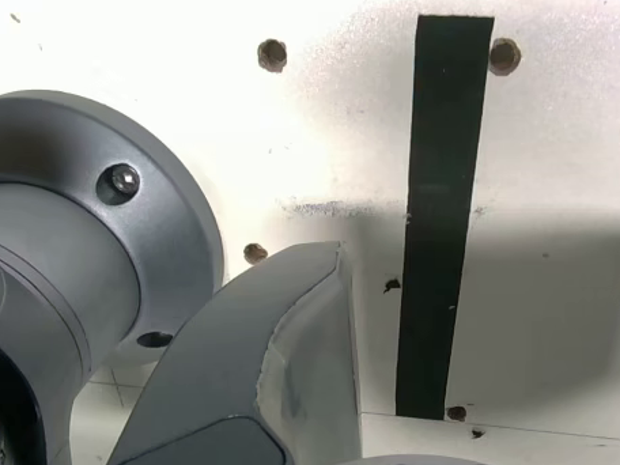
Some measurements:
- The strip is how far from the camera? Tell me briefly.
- The depth of the strip is 6.7 in.
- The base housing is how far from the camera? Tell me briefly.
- The depth of the base housing is 5.8 in.
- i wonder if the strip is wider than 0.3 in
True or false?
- true
